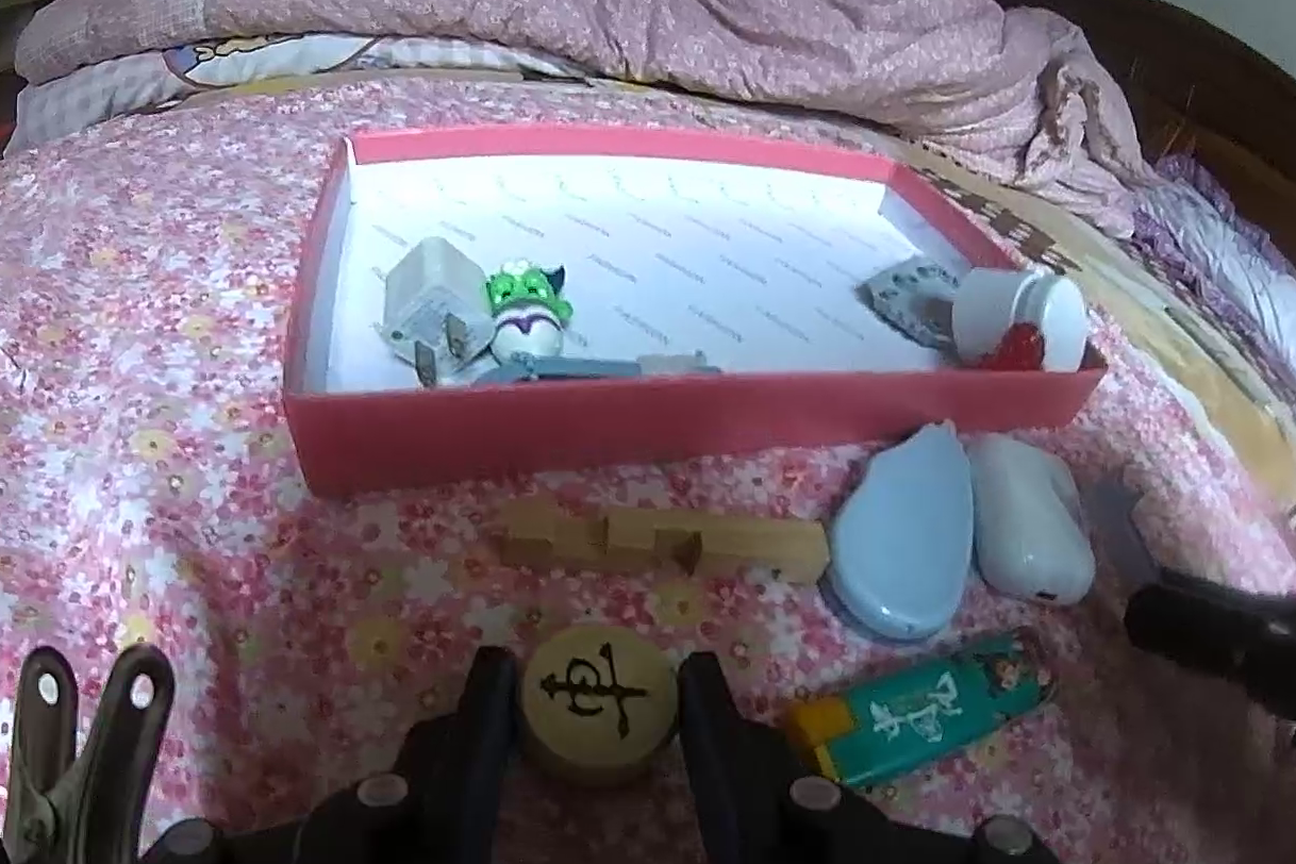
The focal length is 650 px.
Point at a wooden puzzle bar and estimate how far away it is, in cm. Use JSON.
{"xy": [671, 535], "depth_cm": 16.0}
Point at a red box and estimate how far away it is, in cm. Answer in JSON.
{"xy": [692, 411], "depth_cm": 16.7}
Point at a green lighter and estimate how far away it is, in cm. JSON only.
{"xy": [925, 719], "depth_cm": 12.9}
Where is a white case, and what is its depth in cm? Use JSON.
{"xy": [1031, 529], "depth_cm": 16.4}
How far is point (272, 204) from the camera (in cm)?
24.9
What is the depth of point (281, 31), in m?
0.546
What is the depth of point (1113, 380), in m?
0.271
